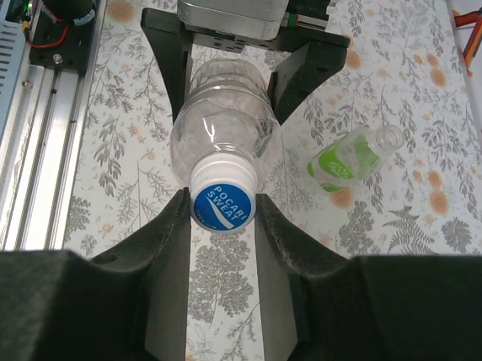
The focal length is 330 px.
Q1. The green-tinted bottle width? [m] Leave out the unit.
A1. 0.059

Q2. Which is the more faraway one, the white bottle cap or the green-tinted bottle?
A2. green-tinted bottle

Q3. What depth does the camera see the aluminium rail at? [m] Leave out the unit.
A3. 0.405

